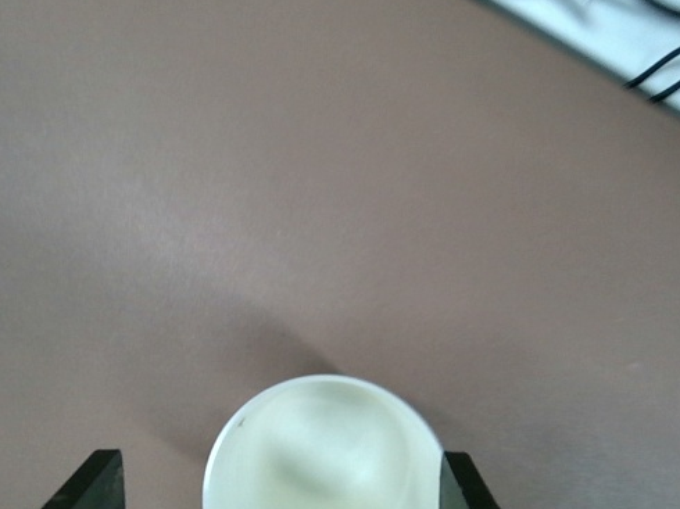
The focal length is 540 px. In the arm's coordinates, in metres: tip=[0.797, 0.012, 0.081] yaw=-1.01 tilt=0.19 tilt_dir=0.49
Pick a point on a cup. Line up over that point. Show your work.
Cup: pixel (321, 483)
Spot straight below the gripper: (290, 434)
Gap right in the image ≈ 0.013 m
Gap up in the image ≈ -0.021 m
Image right, in the arm's axes = (cos(yaw), sin(yaw)) = (cos(-1.01), sin(-1.01)) = (0.532, -0.847)
Image up, in the arm's axes = (-sin(yaw), cos(yaw)) = (0.847, 0.532)
Move = gap right × image right + gap up × image up = 0.013 × (0.532, -0.847) + (-0.021) × (0.847, 0.532) = (-0.011, -0.022) m
New position = tip + move = (0.797, 0.012) + (-0.011, -0.022) = (0.786, -0.010) m
Distance to move = √((-0.011)² + (-0.022)²) = 0.025 m
Lined up already (within 0.02 m)? 0.025 ≥ 0.02, so no
